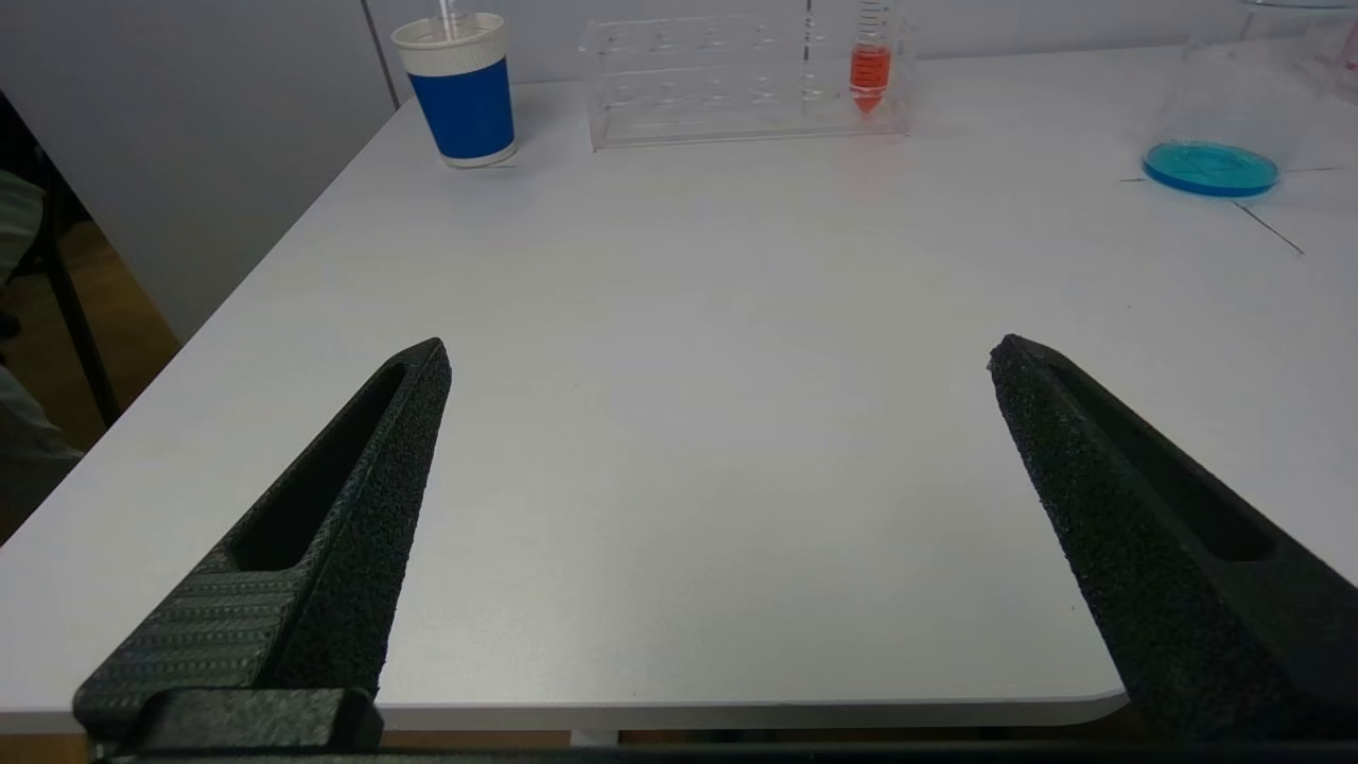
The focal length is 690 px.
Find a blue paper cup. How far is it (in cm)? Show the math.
Position in the image: (454, 62)
Edge pixels: (417, 97), (508, 86)
Apparent size = sqrt((508 - 417)**2 + (97 - 86)**2) = 92 px
Real size ~ 6.5 cm
Distance from the camera = focal length * real size / apparent size = 690 * 6.5 / 92 = 48.8 cm
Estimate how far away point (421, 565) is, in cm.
24.9
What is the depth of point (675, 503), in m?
0.26
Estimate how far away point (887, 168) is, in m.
0.46
